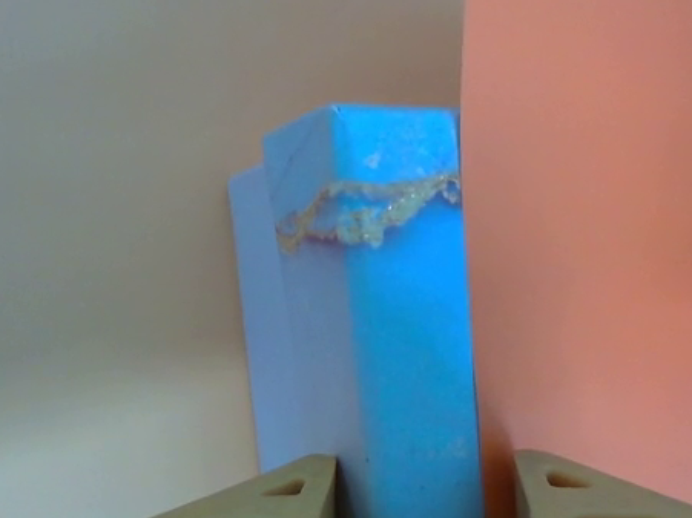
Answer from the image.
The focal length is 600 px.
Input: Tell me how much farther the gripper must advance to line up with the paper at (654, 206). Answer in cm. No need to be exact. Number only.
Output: 3
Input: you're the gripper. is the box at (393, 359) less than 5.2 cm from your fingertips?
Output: yep
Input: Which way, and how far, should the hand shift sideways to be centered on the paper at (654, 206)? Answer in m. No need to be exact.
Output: right 0.04
